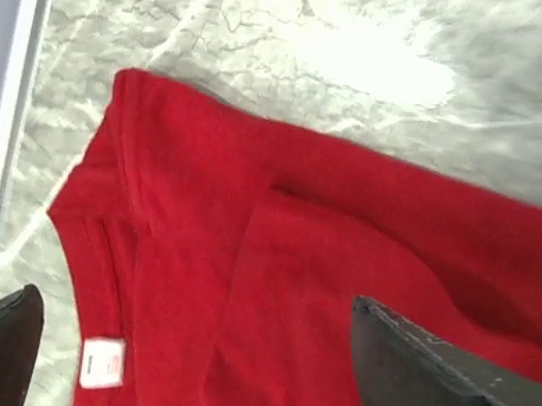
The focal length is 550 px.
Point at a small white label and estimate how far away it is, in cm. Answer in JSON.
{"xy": [100, 364], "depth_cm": 28.8}
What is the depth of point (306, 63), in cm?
22.1
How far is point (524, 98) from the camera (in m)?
0.193
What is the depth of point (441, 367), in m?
0.093
